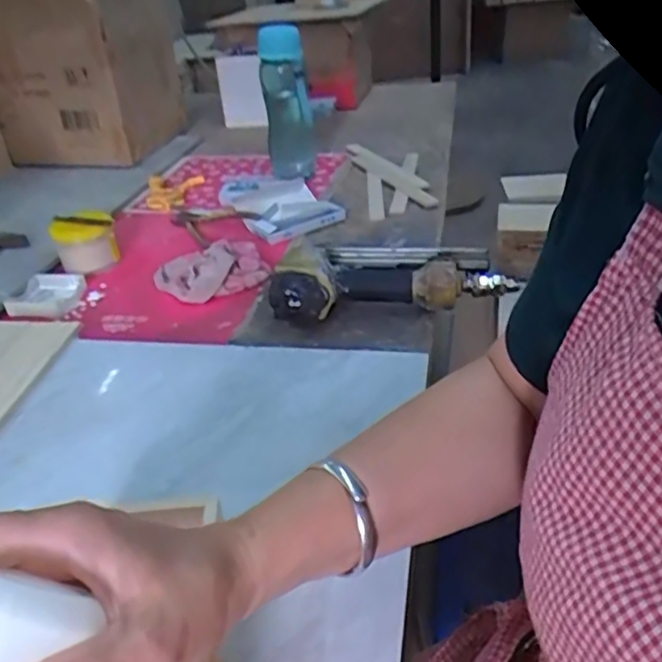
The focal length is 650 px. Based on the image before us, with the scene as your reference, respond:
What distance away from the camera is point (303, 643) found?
1.225ft

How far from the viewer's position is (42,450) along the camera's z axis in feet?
1.764

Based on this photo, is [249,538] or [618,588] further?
[249,538]

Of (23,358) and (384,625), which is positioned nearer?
(384,625)

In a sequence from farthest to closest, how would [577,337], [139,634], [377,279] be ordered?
[377,279] → [577,337] → [139,634]

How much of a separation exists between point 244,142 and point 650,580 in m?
1.394

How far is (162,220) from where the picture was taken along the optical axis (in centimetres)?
103.2

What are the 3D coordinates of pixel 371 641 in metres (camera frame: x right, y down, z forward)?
(0.024, 0.180, 0.374)

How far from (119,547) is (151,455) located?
0.260 m

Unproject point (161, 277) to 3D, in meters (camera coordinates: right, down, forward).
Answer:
(-0.216, -0.069, 0.827)

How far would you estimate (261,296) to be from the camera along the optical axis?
0.771m

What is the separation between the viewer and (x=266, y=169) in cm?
117.5

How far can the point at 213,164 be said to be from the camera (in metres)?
1.225

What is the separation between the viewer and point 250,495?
0.491 meters

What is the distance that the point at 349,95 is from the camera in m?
1.478

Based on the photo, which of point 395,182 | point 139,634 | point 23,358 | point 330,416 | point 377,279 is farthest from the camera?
point 395,182

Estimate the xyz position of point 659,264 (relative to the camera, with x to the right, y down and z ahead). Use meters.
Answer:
(0.113, -0.023, 0.223)

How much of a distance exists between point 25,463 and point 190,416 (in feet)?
0.444

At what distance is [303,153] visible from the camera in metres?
1.118

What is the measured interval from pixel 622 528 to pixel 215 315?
1.946 ft

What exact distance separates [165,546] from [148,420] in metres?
0.304

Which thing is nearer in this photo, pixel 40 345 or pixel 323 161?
pixel 40 345

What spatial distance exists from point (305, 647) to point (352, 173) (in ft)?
2.874
